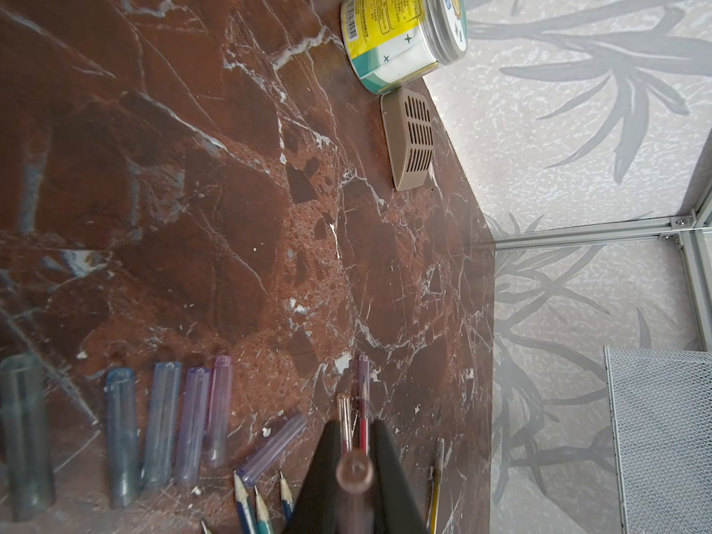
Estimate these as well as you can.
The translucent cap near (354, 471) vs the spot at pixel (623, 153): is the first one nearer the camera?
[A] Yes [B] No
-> A
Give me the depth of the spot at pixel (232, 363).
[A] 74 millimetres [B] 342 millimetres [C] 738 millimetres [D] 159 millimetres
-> D
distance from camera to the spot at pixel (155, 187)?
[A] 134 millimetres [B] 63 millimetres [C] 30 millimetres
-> A
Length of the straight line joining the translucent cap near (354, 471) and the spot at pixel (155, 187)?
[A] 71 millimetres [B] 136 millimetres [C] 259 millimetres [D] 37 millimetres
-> B
